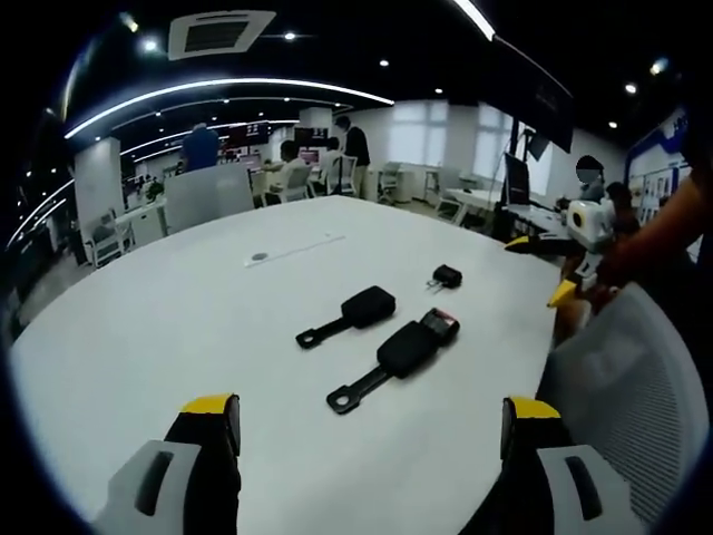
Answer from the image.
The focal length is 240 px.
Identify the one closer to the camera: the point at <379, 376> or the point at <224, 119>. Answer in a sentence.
Pretty sure it's the point at <379, 376>.

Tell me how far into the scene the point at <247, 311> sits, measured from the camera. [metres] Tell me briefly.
Somewhere near 0.34 m.

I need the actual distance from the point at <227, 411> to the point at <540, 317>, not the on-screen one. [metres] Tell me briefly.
About 0.48 m apart.

